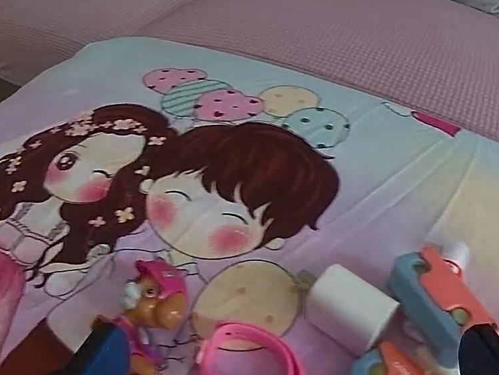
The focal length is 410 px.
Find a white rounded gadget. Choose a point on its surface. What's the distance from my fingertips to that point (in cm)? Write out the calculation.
Where the fingertips would meet: at (290, 319), depth ≈ 13.1 cm
White rounded gadget: at (347, 308), depth ≈ 20.5 cm
Forward = object depth − fingertip depth = 20.5 − 13.1 = 7.4 cm
Right of the fingertips ≈ 2.9 cm
Down from the fingertips ≈ 1.4 cm
Total distance = √(forward² + right² + down²) = √(7.4² + 2.9² + 1.4²) = 8.1 cm
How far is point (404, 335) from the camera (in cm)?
21.1
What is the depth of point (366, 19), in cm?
56.2
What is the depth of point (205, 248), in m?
0.269
